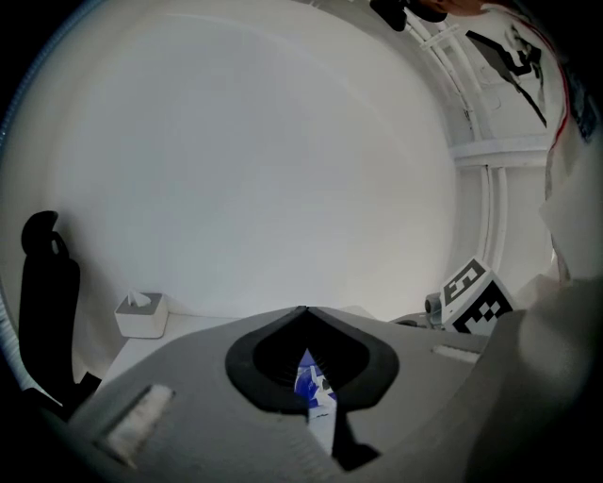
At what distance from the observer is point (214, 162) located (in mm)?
312

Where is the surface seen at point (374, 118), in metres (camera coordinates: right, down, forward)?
(0.321, -0.540, 0.481)

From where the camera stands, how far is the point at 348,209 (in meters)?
0.483

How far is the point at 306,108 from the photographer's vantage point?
0.374 metres

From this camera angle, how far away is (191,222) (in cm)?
31.3

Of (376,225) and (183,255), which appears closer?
(183,255)

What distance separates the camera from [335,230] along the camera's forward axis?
1.560ft

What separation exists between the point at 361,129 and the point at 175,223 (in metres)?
0.708

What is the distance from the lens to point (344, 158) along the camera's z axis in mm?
450

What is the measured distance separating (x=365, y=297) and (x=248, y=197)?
0.613 metres

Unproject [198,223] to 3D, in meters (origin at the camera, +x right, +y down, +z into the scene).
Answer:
(-0.270, -0.042, 0.320)

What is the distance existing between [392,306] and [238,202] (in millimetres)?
907

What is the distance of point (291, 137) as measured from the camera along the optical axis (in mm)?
375

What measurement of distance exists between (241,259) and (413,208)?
2.754 feet

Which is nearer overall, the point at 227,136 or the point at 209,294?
the point at 227,136

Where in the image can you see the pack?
(308,382)

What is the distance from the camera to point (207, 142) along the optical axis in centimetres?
29.5

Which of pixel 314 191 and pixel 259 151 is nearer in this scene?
pixel 259 151
